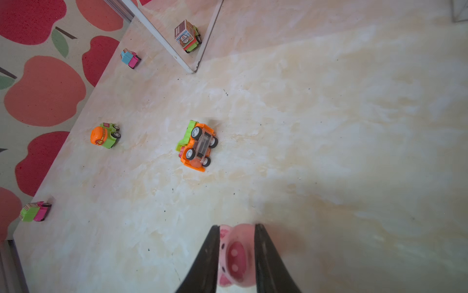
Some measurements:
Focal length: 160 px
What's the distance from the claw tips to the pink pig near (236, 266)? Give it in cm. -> 1.5 centimetres.
